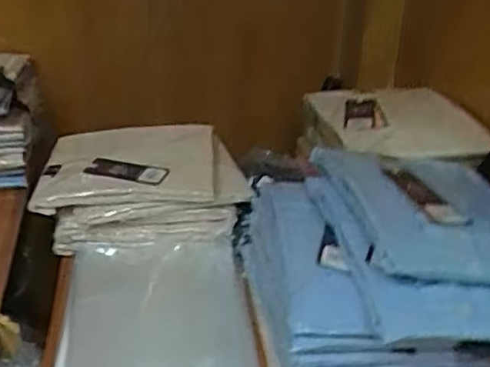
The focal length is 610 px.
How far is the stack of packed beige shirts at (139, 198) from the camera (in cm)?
92.4
